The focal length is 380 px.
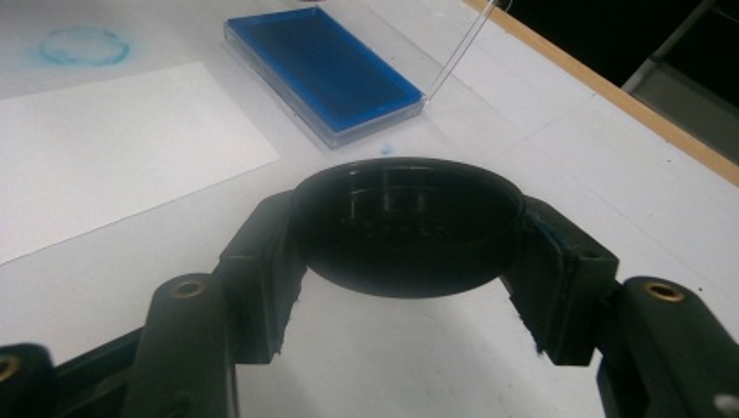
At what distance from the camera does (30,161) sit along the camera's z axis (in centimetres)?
18.7

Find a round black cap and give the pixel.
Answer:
[406,229]

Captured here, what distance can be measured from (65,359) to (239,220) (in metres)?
0.09

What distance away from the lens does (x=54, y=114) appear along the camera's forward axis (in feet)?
0.68

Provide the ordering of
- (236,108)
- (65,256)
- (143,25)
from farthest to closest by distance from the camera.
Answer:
(143,25) > (236,108) > (65,256)

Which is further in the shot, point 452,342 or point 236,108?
point 236,108

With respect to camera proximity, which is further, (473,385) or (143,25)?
(143,25)

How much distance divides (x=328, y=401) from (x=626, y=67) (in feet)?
5.64

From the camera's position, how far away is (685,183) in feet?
1.05

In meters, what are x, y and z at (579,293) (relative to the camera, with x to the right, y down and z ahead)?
(0.040, 0.016, 0.072)

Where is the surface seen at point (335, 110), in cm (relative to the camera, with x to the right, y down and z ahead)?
(-2.1, -6.4, 24.3)

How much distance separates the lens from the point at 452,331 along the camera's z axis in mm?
184

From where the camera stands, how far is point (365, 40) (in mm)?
338

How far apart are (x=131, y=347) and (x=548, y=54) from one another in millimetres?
519

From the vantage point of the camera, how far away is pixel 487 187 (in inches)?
3.61

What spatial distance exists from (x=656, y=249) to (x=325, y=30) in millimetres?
291

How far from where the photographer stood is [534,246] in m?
0.08

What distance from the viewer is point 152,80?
241 millimetres
